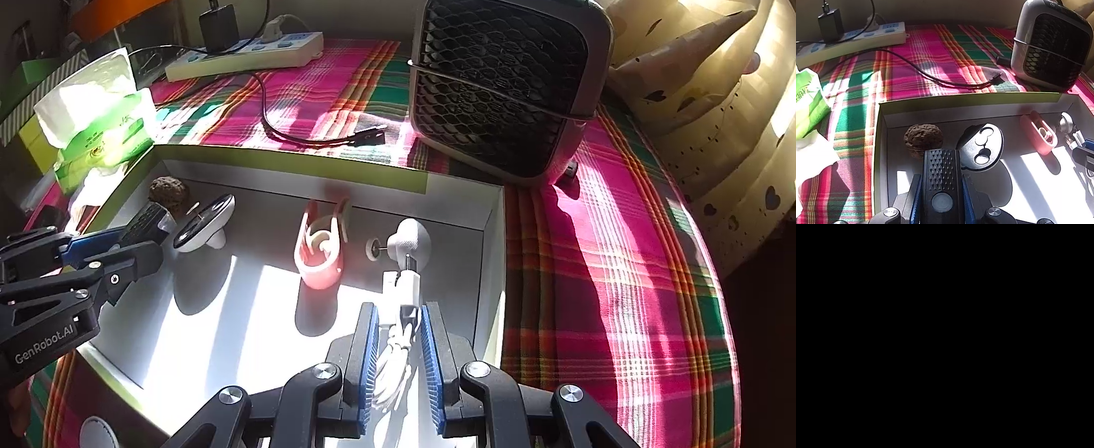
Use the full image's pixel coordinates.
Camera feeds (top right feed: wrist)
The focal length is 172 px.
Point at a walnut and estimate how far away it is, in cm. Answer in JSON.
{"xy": [923, 137], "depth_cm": 13.2}
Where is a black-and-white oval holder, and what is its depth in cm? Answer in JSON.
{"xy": [981, 147], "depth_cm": 13.5}
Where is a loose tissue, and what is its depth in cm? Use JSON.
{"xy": [802, 163], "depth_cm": 11.8}
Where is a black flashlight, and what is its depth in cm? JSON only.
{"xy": [942, 191], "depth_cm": 10.6}
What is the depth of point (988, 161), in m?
0.127
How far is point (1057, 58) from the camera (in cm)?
17.9
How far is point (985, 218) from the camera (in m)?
0.076
